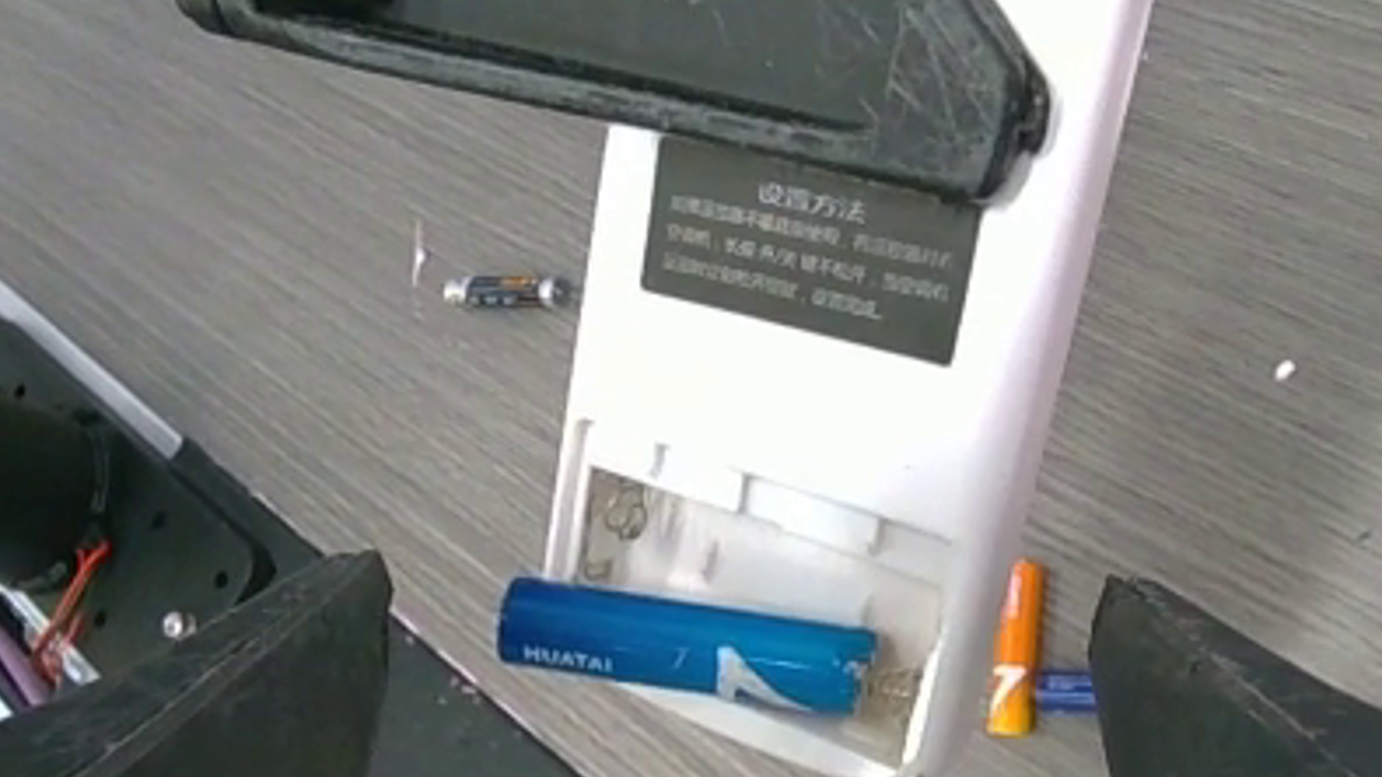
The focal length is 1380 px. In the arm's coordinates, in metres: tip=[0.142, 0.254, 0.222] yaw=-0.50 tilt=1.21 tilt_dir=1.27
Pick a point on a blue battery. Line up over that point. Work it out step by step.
Blue battery: pixel (774, 663)
Where the gripper would land: (758, 609)
Gap right in the picture ≈ 0.001 m
Gap up in the picture ≈ -0.006 m
Picture right, in the arm's axes = (cos(yaw), sin(yaw)) = (cos(-0.50), sin(-0.50)) = (0.878, -0.479)
Picture up, in the arm's axes = (-sin(yaw), cos(yaw)) = (0.479, 0.878)
Move = gap right × picture right + gap up × picture up = 0.001 × (0.878, -0.479) + (-0.006) × (0.479, 0.878) = (-0.002, -0.006) m
New position = tip + move = (0.142, 0.254) + (-0.002, -0.006) = (0.140, 0.248) m
Distance to move = √((-0.002)² + (-0.006)²) = 0.006 m
Lined up before moving (within 0.02 m)? 0.006 < 0.02, so yes
